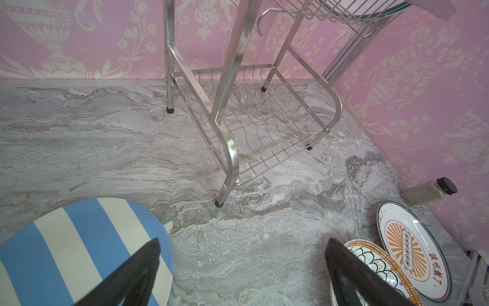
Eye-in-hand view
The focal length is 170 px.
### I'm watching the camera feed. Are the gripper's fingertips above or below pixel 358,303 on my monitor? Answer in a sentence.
The gripper's fingertips appear above pixel 358,303 in the camera image.

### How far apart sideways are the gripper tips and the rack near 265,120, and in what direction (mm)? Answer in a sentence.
For the fingers to line up with the rack near 265,120, the hand should shift 73 mm to the right.

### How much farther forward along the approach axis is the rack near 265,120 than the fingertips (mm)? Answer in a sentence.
The rack near 265,120 lies ahead of the gripper tips, along the gripper axis, by 417 mm.

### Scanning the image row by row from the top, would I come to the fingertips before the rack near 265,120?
No.

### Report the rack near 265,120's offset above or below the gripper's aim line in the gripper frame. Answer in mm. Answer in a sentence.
The up/down offset of the rack near 265,120 from the tool axis, in the end effector's frame, is 63 mm down.

